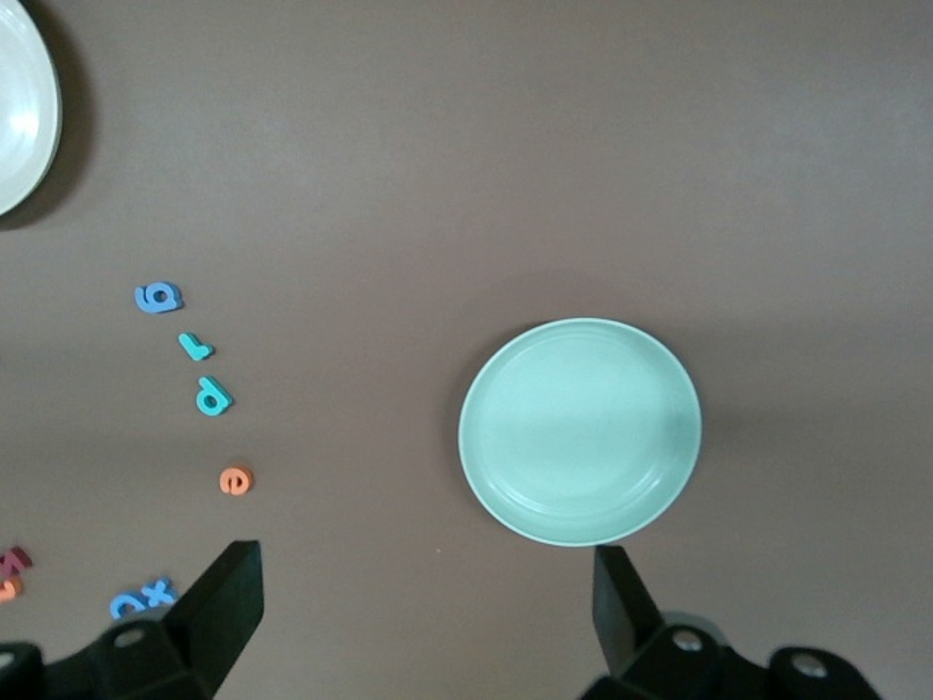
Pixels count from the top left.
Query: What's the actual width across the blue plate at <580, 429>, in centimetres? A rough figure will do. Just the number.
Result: 20
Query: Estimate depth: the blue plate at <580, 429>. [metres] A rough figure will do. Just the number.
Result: 0.48
